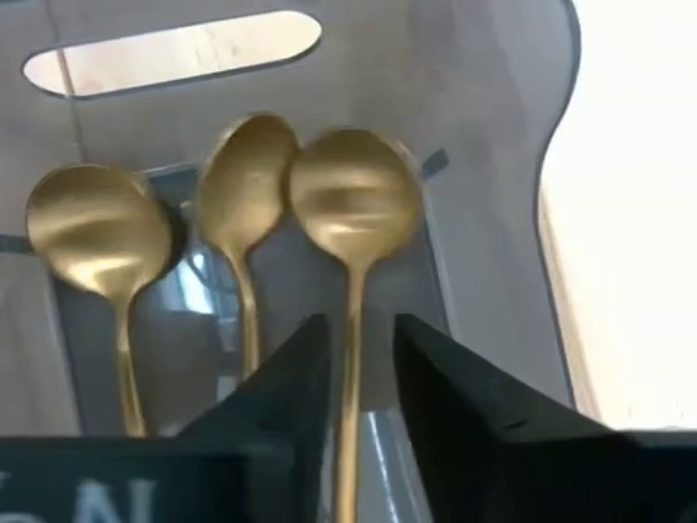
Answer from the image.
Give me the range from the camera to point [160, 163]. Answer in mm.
151 mm
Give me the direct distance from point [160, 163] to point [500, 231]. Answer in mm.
116 mm
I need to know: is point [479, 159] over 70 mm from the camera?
yes
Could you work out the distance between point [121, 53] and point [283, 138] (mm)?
68 mm
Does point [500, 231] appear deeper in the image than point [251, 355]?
yes
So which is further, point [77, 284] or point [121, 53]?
point [121, 53]
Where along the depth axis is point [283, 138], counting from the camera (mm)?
137 mm
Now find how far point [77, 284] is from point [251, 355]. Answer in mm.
53 mm
